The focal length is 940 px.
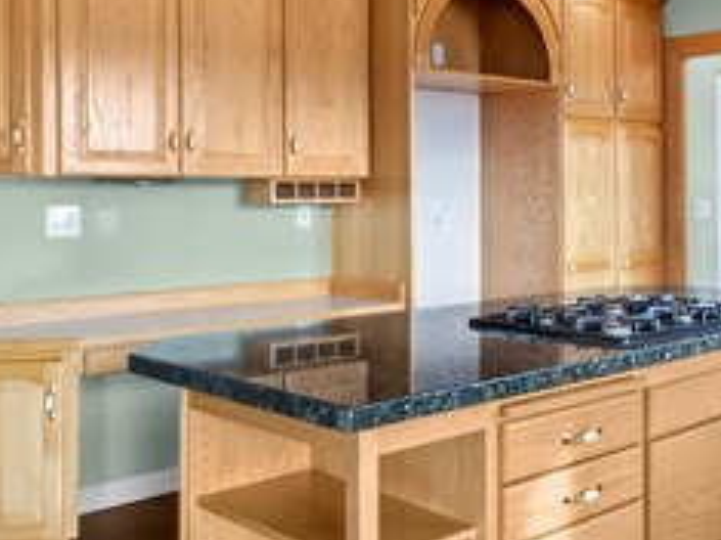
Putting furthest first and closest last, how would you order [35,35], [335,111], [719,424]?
[335,111], [35,35], [719,424]

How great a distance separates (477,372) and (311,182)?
274 cm

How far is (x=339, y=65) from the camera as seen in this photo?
4332mm

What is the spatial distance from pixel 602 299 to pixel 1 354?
205 centimetres

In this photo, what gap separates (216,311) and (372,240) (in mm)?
761

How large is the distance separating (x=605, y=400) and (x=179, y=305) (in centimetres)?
271

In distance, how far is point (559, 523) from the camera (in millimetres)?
1892

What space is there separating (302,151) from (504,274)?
137 cm

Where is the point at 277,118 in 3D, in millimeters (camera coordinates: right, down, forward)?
(-327, -658, 4190)

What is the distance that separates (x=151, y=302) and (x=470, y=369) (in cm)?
266

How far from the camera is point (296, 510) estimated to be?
2.00 metres

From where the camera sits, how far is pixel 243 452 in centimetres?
216

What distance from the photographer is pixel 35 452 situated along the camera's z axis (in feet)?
11.8

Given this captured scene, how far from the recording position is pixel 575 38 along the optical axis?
15.5 feet

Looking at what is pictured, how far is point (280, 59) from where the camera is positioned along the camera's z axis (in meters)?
4.18

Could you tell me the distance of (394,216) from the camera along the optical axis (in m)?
4.35

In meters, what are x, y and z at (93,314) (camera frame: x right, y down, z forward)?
(-1.02, 0.17, 4.12)

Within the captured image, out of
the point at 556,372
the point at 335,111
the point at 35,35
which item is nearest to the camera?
the point at 556,372

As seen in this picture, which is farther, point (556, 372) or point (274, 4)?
point (274, 4)

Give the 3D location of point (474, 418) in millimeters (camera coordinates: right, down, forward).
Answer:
(216, 274, 1753)

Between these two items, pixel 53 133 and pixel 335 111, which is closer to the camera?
pixel 53 133

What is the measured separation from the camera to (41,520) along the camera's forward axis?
359 centimetres

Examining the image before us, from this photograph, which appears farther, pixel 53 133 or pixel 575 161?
pixel 575 161
